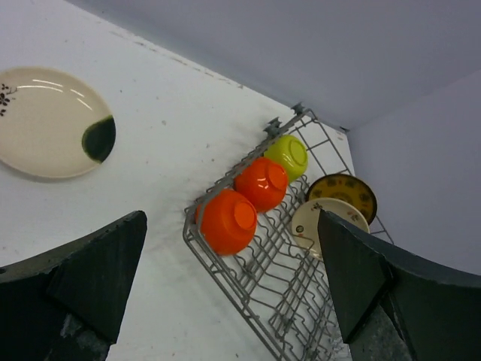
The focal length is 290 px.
**Once the photo is flipped top to bottom, which side of the frame holds the beige plate at column 57, row 125, left or right?
Options: left | right**
left

**After spinning the image half a turn, is the beige plate at column 57, row 125 on the left-hand side?
Options: yes | no**
no

